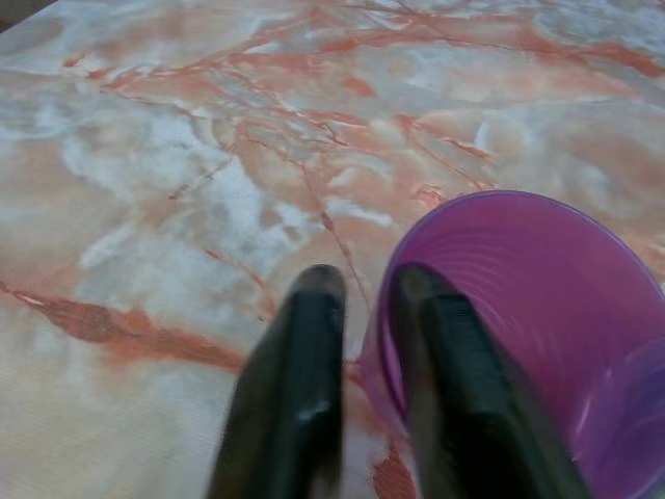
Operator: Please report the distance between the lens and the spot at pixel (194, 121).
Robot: roughly 25.9 cm
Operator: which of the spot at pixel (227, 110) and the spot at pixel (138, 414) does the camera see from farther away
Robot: the spot at pixel (227, 110)
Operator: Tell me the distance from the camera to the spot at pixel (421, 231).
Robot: roughly 11.7 cm
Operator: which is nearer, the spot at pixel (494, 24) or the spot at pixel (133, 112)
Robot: the spot at pixel (133, 112)
